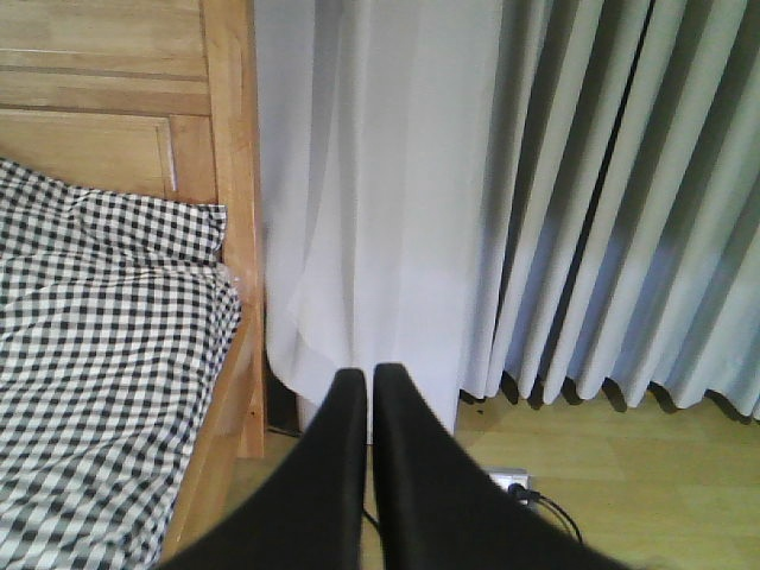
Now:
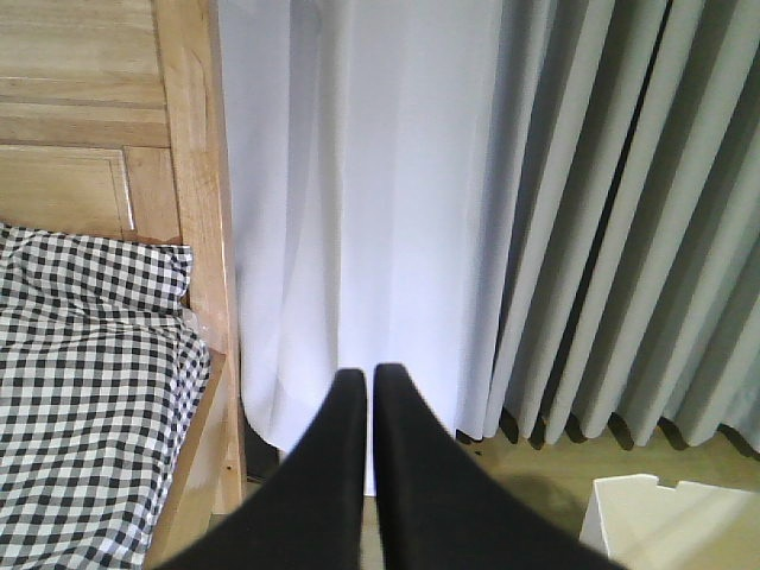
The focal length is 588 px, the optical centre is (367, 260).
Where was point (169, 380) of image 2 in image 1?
[209, 315]
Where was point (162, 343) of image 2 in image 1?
[201, 286]
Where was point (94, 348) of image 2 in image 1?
[145, 285]
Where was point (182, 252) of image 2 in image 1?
[217, 210]
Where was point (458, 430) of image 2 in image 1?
[462, 389]
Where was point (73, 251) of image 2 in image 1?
[123, 207]
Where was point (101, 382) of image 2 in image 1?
[153, 312]
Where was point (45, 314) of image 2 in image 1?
[101, 258]
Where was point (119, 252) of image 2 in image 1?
[163, 209]
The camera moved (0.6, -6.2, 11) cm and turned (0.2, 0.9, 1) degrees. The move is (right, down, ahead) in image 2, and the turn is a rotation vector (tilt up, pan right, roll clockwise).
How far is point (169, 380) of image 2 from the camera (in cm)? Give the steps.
Match in image 1: (209, 315)
Lens distortion: small
With the camera's turn undone = (209, 315) rotated by (-0.2, -0.9, -1) degrees = (200, 320)
Disparity in y = 320 - 380 = -60 px
Pixels from centre = 320 - 260 = 60 px
Depth = (focal length * move down - pixels from centre * move ahead) / disparity = (588 * (-6.2) - 60 * 11) / (-60) = (-3645.6 - 660) / (-60) = -4305.6 / (-60) = 71.8 cm
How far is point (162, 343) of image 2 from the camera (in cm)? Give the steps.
Match in image 1: (201, 286)
Lens distortion: small
With the camera's turn undone = (201, 286) rotated by (-0.2, -0.9, -1) degrees = (191, 291)
Disparity in y = 291 - 343 = -52 px
Pixels from centre = 291 - 260 = 31 px
Depth = (focal length * move down - pixels from centre * move ahead) / disparity = (588 * (-6.2) - 31 * 11) / (-52) = (-3645.6 - 341) / (-52) = -3986.6 / (-52) = 76.7 cm
